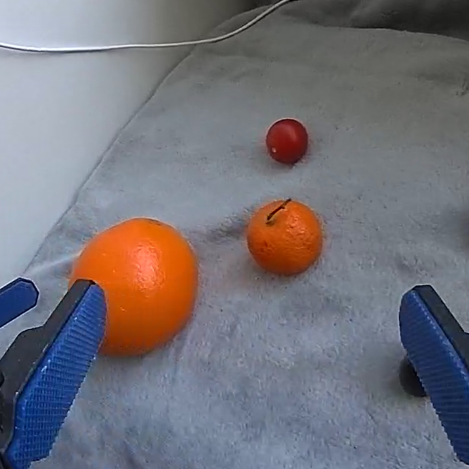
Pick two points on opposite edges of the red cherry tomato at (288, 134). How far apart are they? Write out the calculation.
Physical span ≈ 2.5 cm
Edges: (280, 161), (294, 119)
Apparent span = sqrt((294 - 280)^2 + (161 - 119)^2) = 44 px
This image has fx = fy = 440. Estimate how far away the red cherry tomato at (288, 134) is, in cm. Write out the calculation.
Depth = focal length * physical span / apparent span = 440 * 2.5 / 44 = 25.0 cm
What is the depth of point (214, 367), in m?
0.205
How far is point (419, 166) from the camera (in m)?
0.218
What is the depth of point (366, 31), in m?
0.292
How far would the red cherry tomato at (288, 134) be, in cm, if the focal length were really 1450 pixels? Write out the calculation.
Depth = focal length * physical span / apparent span = 1450 * 2.5 / 44 = 82.4 cm
